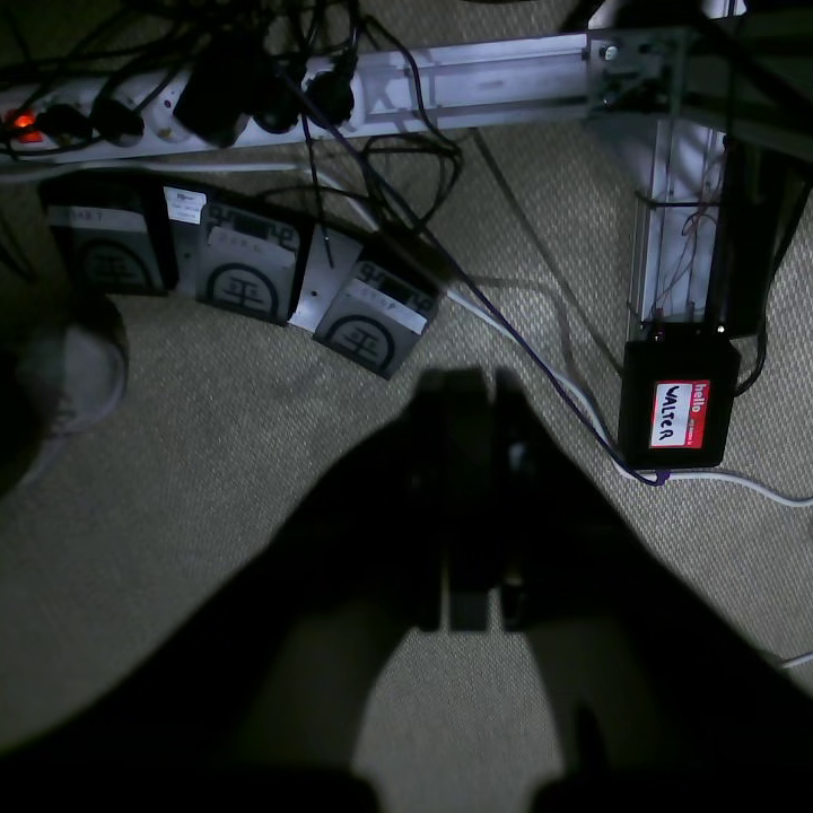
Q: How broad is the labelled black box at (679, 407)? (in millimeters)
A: About 99 millimeters.
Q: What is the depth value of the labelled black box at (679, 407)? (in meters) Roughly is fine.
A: About 0.55 meters.
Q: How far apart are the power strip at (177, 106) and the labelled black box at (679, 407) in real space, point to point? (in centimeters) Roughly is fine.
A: About 46 centimeters.
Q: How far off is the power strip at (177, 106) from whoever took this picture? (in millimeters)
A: About 412 millimeters.
